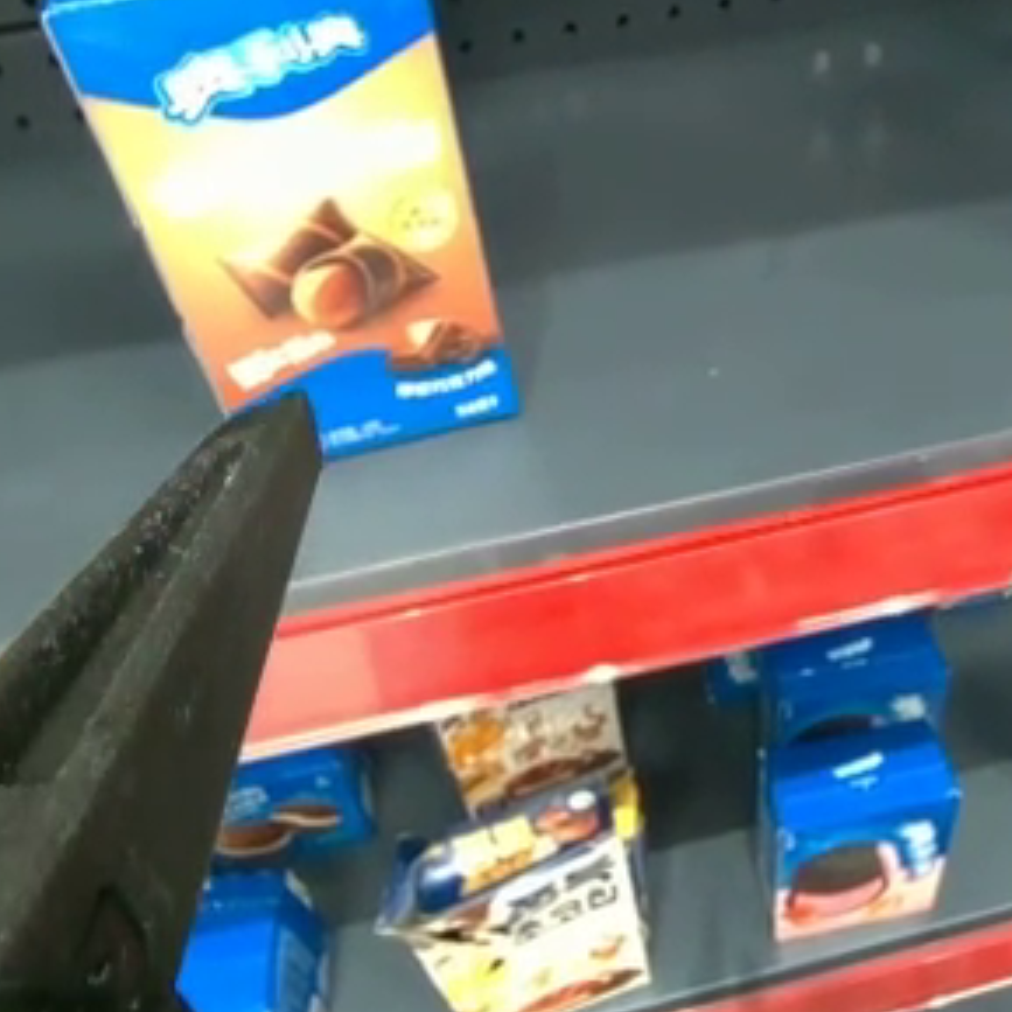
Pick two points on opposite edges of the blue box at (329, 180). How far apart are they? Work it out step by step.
True size ~ 8.4 cm
Endpoints: (134, 223), (459, 152)
Size in the image = sqrt((459 - 134)**2 + (223 - 152)**2) = 333 px
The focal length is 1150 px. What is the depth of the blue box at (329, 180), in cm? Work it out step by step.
Distance from the camera = focal length * true size / size in the image = 1150 * 8.4 / 333 = 29.0 cm
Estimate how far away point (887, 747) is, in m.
0.595
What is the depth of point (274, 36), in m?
0.267
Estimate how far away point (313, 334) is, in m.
0.325
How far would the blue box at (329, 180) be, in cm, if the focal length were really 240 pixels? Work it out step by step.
Distance from the camera = focal length * true size / size in the image = 240 * 8.4 / 333 = 6.1 cm
